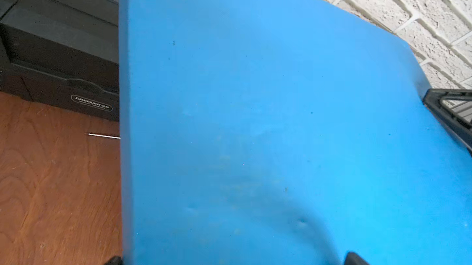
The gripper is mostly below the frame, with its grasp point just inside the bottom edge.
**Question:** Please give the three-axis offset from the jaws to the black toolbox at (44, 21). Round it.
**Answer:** Left: 23 cm, up: 8 cm, forward: 23 cm.

